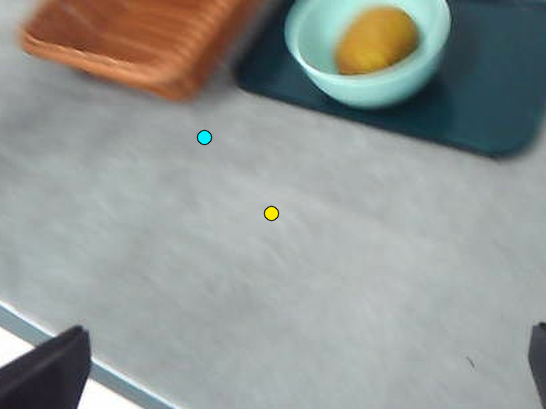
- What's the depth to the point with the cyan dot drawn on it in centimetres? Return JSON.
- {"value_cm": 51.8}
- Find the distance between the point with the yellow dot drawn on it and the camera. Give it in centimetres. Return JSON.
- {"value_cm": 45.7}
